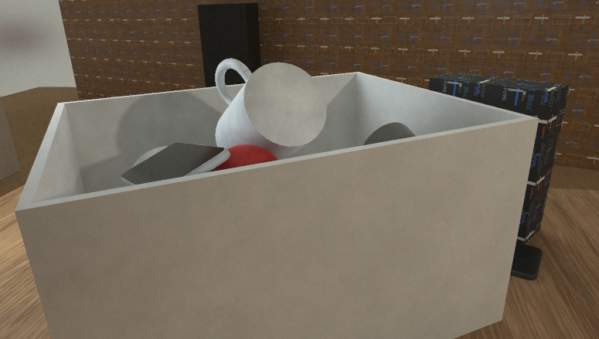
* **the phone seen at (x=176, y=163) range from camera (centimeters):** 38
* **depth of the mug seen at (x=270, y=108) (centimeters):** 40
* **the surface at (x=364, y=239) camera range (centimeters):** 34
